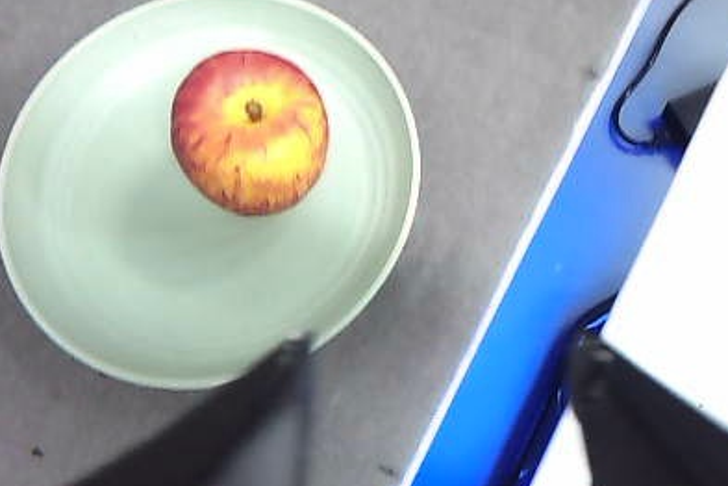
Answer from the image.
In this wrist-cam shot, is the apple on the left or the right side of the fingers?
Pretty sure it's left.
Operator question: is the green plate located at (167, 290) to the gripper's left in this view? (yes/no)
Yes
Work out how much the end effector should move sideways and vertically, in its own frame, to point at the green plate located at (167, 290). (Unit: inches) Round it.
It's 5 inches left and 5 inches down.
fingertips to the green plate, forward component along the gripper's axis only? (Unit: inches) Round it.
10 inches ahead.
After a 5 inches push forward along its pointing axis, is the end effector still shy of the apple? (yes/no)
Yes
